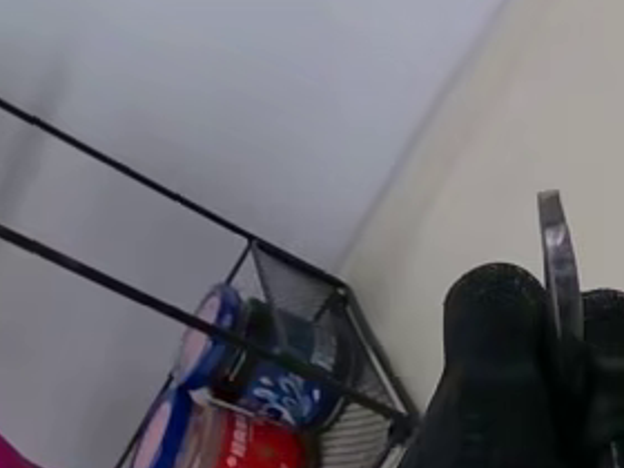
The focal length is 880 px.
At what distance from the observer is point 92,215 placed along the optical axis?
1.946ft

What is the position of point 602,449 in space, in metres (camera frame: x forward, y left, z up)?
(0.066, -0.023, -0.017)

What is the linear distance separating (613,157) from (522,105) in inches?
4.70

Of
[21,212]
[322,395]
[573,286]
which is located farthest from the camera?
[21,212]

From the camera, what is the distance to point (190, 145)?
0.589 metres

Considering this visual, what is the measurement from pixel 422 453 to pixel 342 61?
53.3 cm

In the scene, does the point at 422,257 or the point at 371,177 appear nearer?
the point at 422,257

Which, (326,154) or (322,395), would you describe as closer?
(322,395)

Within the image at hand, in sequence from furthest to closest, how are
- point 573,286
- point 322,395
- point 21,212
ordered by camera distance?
point 21,212 > point 322,395 > point 573,286

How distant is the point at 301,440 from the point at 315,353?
0.049 meters

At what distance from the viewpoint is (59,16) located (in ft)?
1.822

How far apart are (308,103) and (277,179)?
0.180 ft

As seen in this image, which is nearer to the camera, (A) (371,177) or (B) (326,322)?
(B) (326,322)

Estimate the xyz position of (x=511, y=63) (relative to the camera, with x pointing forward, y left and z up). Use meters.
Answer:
(0.517, -0.119, 0.102)

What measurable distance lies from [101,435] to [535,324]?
0.595m

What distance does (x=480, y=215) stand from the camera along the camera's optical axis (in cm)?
45.5

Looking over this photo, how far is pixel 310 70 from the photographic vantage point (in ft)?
1.917

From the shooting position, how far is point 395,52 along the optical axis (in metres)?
0.588

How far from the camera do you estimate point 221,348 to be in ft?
1.547

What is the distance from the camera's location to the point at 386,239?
22.15 inches

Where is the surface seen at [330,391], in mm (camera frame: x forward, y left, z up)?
(443, -10, -79)

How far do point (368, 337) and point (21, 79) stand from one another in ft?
0.860

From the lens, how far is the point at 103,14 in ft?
1.832
